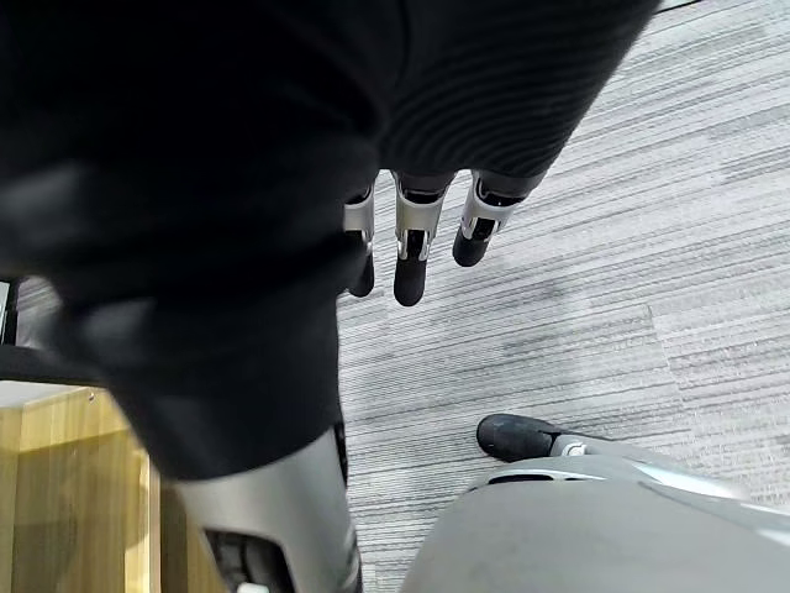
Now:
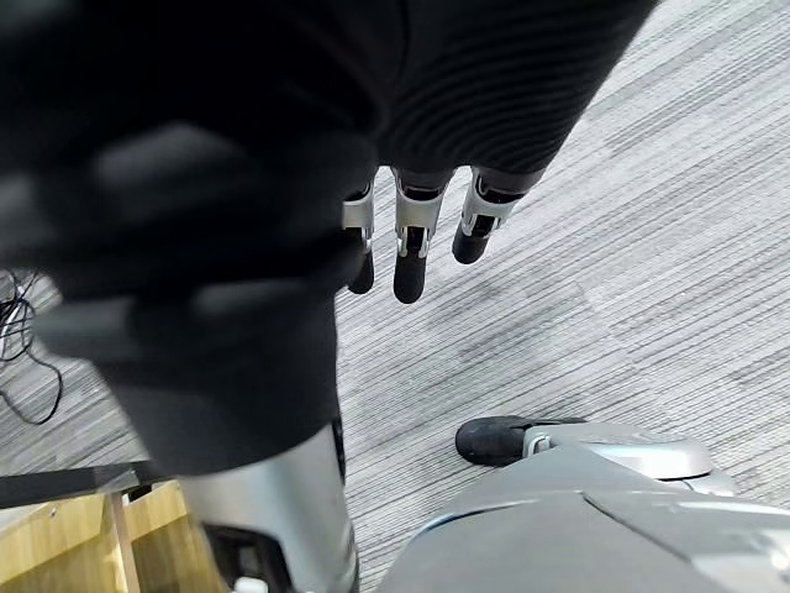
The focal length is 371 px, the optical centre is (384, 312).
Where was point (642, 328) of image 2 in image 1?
[702, 368]
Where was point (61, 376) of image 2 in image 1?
hidden
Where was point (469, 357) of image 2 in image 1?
[513, 352]
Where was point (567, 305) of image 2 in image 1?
[630, 326]
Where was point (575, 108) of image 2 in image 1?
on the gripper
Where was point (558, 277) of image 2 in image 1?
[629, 294]
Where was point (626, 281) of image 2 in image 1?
[700, 316]
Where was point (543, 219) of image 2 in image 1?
[630, 230]
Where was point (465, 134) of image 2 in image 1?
on the gripper
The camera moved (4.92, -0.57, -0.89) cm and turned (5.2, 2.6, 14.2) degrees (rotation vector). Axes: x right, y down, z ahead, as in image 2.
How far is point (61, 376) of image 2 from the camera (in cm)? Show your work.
Same point in image 1: hidden, so can't triangulate
Depth: about 82.2 cm
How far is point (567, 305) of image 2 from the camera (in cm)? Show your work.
Same point in image 1: (630, 326)
Lens distortion: small
Corrected for the turn = (630, 326) rotated by (-5.2, -2.6, -14.2) degrees = (607, 301)
Shift in x = 607 - 567 = 40 px
Pixels from centre = 607 - 384 = 223 px
Depth = (focal length * move right - pixels from centre * move ahead) / shift = (371 * 4.92 - 223 * (-0.89)) / 40 = (1825.32 - (-198.47)) / 40 = 2023.79 / 40 = 50.6 cm
